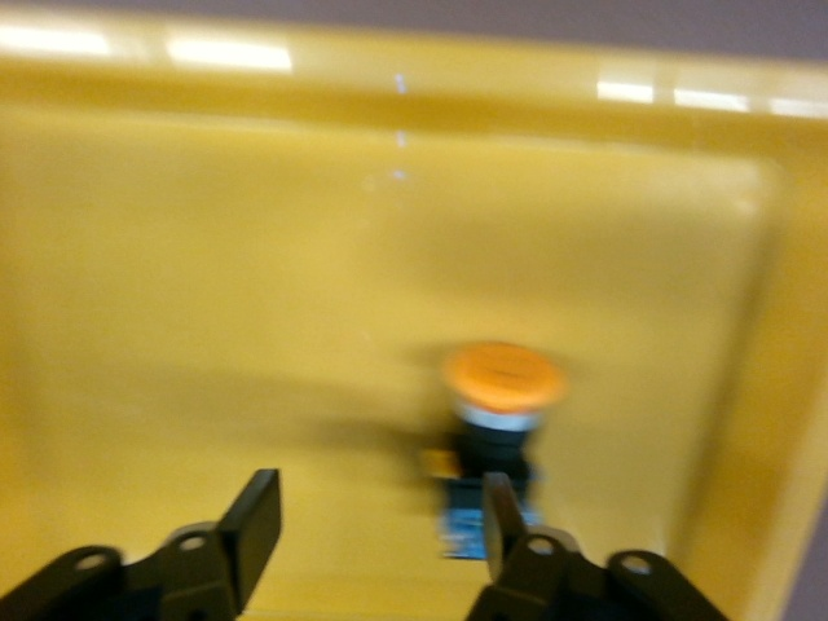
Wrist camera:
- Looking at the image, does the yellow tray at (260, 220) sit to the right of the end effector? Answer in JSON.
- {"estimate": false}
- From the wrist camera's point of view, how high or low is the yellow tray at (260, 220) relative to the gripper's aim (centimeters)? A rough figure will do. Answer in JSON. Positive means down.
- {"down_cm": -9}
